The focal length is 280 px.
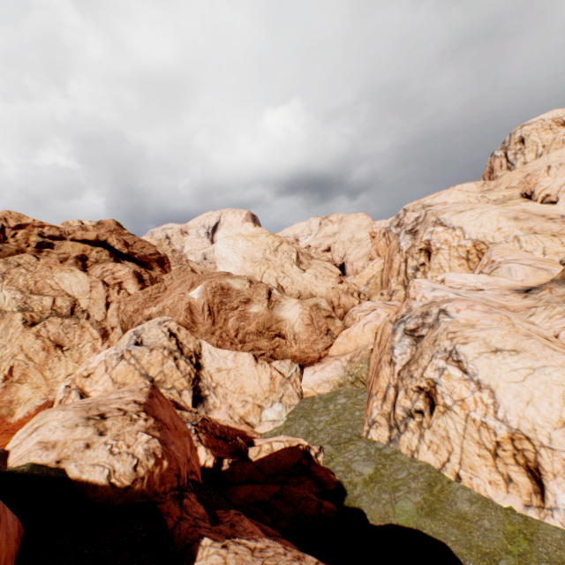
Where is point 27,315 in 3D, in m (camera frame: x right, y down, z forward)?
(-25.60, 3.33, 28.39)

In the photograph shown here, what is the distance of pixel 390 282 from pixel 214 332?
2745cm

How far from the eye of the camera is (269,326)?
30141 mm

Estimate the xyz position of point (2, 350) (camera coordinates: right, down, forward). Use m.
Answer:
(-25.97, 6.34, 26.17)

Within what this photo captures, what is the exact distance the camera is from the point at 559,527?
400 inches

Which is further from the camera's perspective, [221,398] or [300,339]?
[300,339]

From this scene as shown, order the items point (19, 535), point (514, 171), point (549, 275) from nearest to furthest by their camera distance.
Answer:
point (19, 535)
point (549, 275)
point (514, 171)

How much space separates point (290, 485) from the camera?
1502cm

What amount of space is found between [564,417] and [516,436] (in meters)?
1.87

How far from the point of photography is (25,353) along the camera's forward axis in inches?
1040

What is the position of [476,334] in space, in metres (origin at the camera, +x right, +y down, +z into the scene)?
(9.97, 2.66, 14.54)

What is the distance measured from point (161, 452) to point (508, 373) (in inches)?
565

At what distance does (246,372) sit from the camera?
91.2 feet

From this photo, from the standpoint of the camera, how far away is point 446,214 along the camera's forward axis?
35.6 m

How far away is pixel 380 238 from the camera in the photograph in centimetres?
6109

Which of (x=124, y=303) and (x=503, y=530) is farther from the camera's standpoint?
(x=124, y=303)

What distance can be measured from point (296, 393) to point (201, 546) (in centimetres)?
2393

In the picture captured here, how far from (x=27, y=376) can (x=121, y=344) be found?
8536 millimetres

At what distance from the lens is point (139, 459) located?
601 centimetres

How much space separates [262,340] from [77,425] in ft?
76.7

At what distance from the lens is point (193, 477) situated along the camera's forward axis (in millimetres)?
8836

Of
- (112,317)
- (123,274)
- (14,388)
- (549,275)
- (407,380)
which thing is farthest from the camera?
(123,274)

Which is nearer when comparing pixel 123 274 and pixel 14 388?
pixel 14 388
